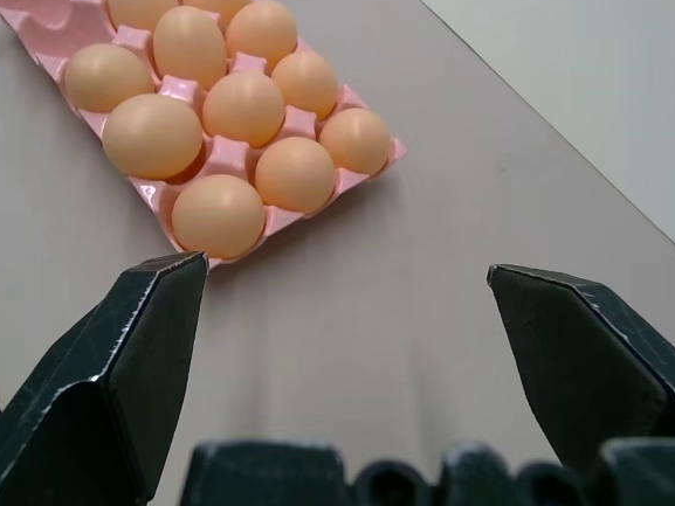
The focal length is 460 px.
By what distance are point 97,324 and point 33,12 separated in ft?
0.973

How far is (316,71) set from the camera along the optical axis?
255 mm

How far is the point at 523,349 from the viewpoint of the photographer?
9.2cm

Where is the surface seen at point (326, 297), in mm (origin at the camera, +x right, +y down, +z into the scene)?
(-5, 21, 222)

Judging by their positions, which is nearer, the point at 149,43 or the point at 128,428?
the point at 128,428

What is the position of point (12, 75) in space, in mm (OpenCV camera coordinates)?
(-187, -102, 253)

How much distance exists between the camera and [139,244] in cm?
21.6

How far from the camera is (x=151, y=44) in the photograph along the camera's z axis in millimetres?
245

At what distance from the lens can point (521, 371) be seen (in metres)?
0.093

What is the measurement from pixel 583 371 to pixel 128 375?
2.63 inches

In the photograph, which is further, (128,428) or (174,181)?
(174,181)

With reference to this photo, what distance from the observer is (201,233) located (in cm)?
19.6

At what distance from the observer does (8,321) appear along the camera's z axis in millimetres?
185

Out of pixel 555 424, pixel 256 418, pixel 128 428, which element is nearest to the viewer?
pixel 128 428

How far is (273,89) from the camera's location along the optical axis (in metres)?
0.235

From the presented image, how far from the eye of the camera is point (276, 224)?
0.211 meters

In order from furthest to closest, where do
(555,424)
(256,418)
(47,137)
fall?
(47,137)
(256,418)
(555,424)

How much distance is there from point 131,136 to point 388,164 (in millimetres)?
130

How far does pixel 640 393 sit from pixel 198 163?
0.205 m

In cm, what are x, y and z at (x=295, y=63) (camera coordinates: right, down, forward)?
(-2.4, -10.6, 25.5)

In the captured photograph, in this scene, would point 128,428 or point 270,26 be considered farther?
point 270,26

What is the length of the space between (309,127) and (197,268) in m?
0.163

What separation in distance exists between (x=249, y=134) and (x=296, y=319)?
0.315 feet
